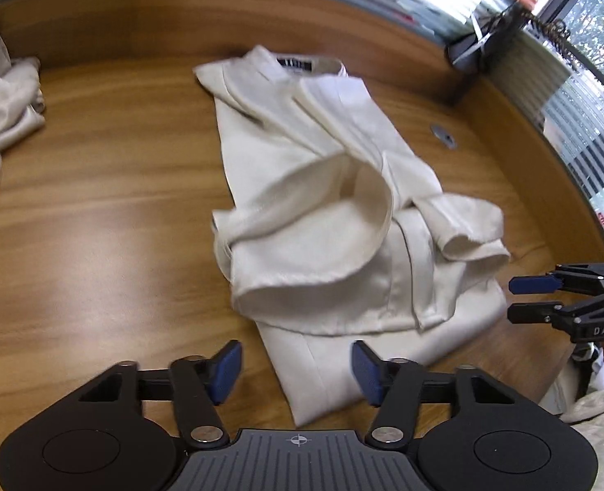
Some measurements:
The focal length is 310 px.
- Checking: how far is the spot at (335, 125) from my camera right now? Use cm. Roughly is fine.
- around 31 cm
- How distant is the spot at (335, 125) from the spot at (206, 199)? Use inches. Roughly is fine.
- around 6 in
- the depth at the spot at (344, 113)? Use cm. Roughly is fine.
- around 35 cm
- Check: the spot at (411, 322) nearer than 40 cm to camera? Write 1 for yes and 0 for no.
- 1
